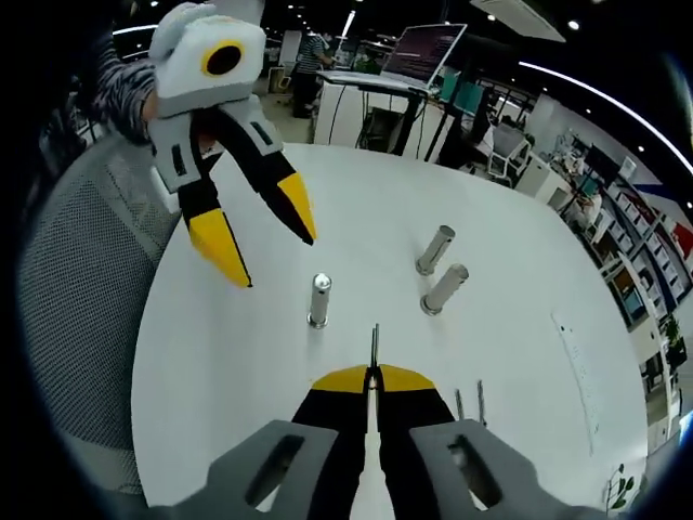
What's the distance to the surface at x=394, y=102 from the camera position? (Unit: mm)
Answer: 1548
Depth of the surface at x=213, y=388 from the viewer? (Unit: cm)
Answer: 14
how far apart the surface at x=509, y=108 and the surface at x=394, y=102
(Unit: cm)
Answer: 452
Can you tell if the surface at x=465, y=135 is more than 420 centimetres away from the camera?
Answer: No
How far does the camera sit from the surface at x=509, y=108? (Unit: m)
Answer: 3.62
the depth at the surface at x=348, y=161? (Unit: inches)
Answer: 17
